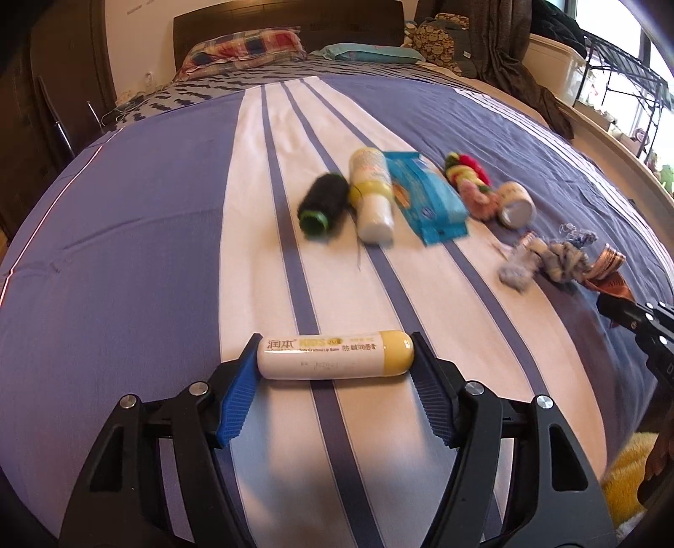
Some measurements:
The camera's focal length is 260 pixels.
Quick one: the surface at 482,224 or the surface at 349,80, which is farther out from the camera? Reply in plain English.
That would be the surface at 349,80.

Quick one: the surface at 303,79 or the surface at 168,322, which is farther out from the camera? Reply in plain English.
That would be the surface at 303,79.

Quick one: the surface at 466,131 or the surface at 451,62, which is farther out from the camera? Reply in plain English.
That would be the surface at 451,62.

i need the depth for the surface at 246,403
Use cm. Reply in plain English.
Close to 8.3 centimetres.

